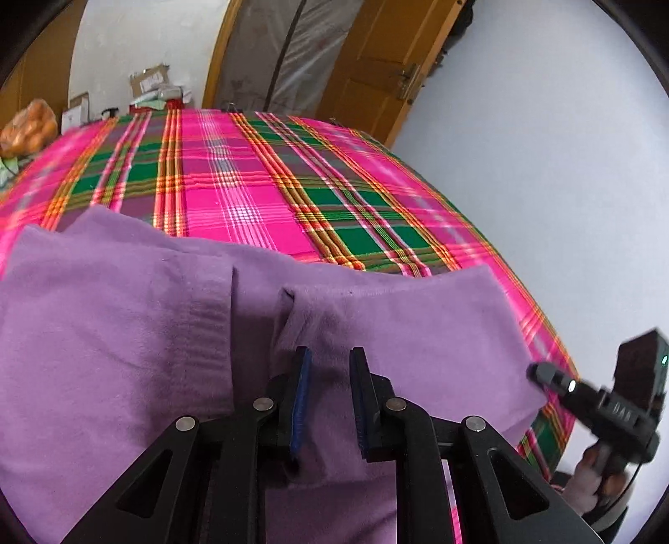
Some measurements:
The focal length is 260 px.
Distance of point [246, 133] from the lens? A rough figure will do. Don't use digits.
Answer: three hundred forty-eight millimetres
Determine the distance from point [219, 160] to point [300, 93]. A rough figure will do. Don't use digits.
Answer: one thousand seven hundred sixty-four millimetres
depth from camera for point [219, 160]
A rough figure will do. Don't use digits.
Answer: two hundred sixty-four millimetres
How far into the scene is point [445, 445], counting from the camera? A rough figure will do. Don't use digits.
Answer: sixty-four millimetres
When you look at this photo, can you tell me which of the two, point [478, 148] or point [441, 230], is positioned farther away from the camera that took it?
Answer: point [478, 148]
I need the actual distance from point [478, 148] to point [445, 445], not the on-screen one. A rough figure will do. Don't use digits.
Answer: one thousand one hundred thirty-one millimetres
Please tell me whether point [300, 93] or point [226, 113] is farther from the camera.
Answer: point [300, 93]
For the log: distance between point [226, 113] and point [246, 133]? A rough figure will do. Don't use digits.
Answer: one hundred forty-seven millimetres
